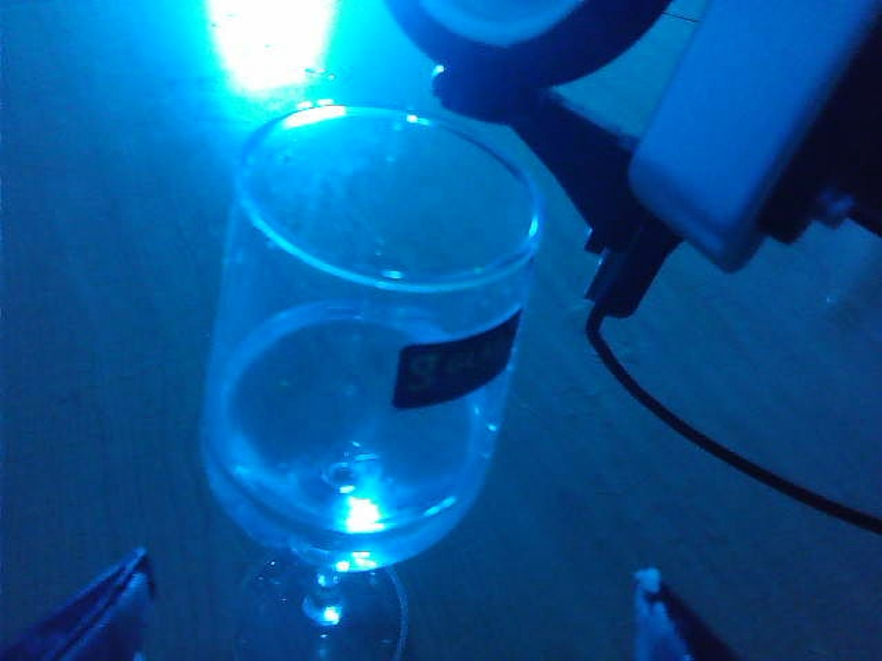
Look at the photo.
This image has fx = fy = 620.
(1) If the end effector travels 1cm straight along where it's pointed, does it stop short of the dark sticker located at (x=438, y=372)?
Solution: Yep.
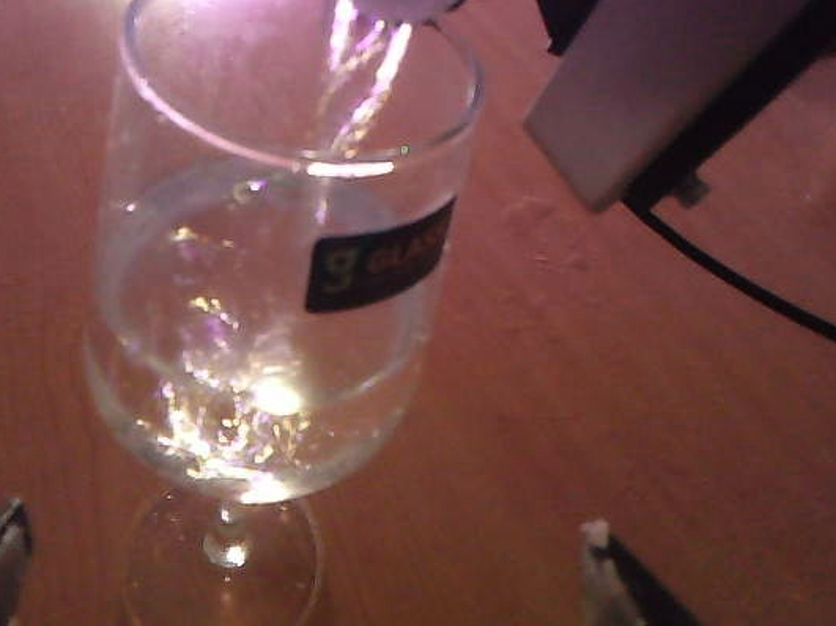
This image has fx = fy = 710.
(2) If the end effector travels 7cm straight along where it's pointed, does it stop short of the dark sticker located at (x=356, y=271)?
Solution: Nope.
